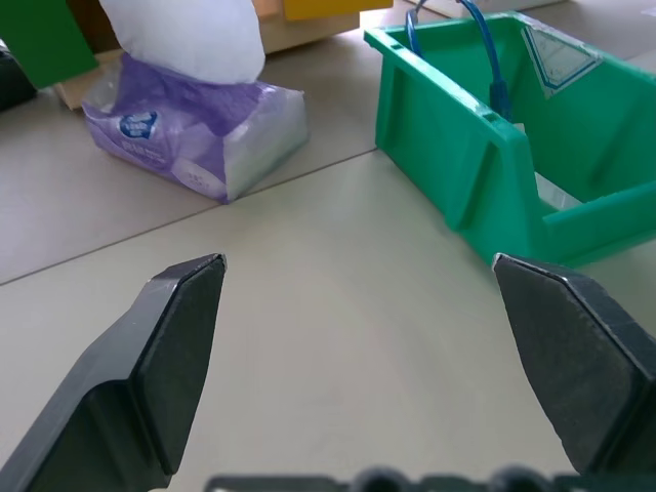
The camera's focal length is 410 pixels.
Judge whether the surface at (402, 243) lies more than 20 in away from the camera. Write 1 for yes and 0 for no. 0
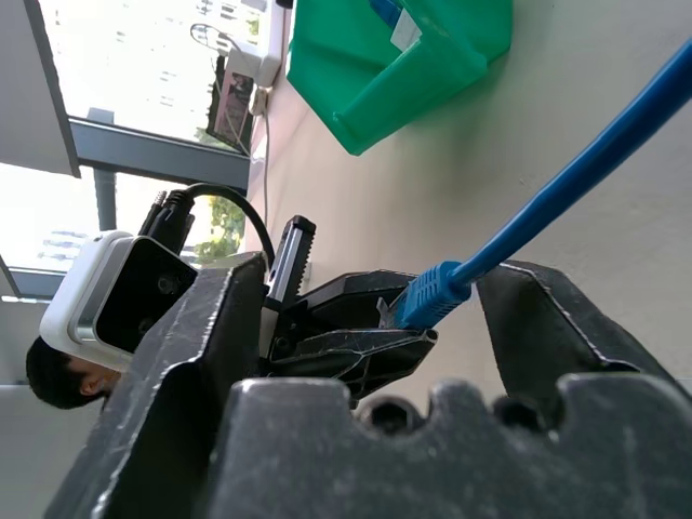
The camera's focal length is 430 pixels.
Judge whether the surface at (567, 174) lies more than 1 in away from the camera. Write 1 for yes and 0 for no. 1
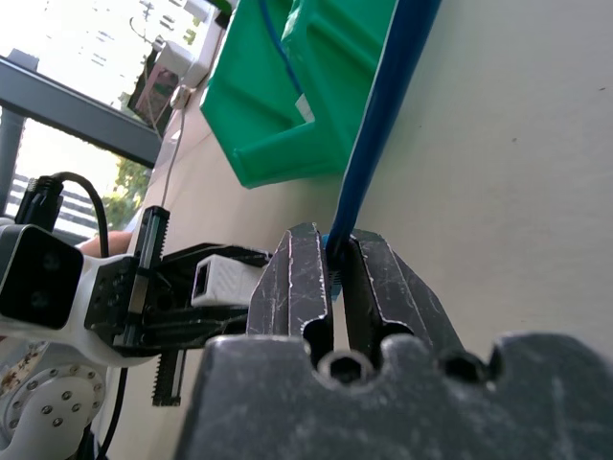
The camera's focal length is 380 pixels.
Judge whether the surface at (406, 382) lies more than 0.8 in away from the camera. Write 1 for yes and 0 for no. 1
